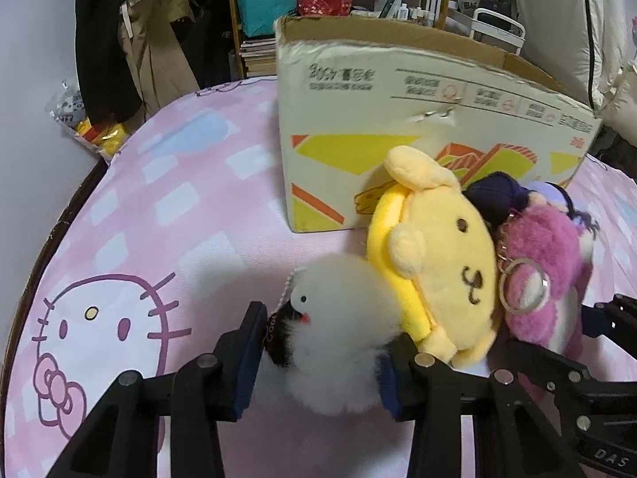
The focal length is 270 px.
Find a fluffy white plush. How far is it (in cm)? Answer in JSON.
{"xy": [352, 314], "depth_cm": 8.9}
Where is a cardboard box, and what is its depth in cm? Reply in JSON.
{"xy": [364, 88], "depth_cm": 9.7}
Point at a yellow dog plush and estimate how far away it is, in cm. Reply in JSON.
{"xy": [430, 244], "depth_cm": 10.0}
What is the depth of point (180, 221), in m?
0.182
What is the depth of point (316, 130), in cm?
11.2
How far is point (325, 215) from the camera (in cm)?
15.7
